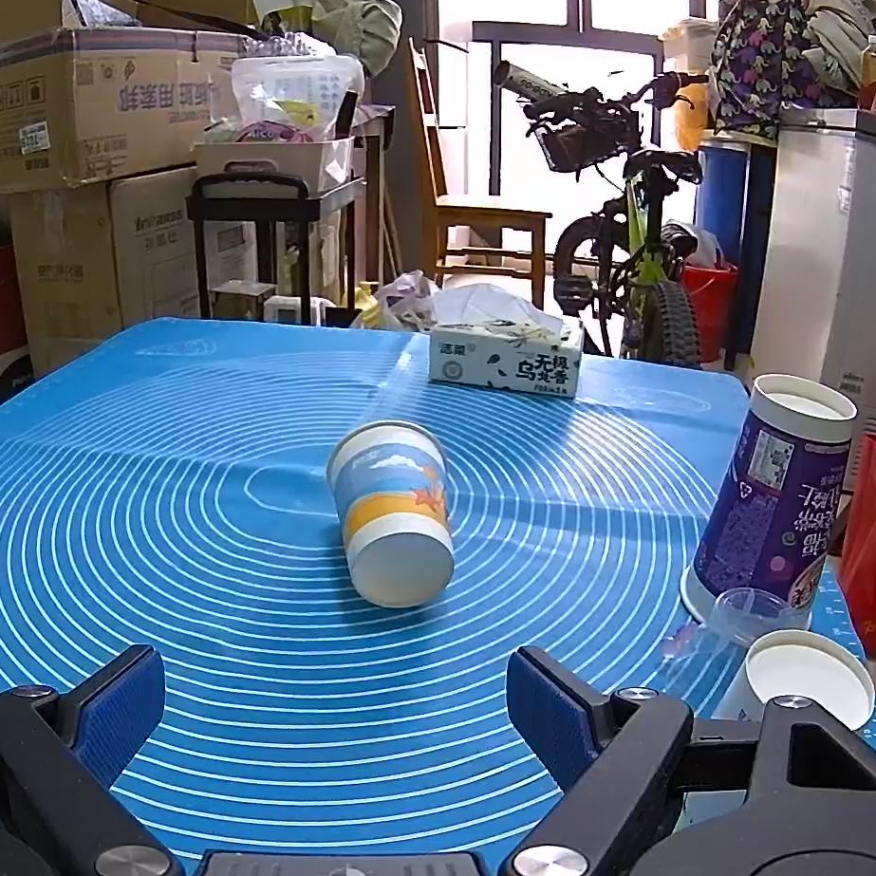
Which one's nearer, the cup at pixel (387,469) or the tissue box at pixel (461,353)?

the cup

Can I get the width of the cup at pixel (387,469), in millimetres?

53 millimetres

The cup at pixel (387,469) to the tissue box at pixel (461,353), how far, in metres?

0.278 metres

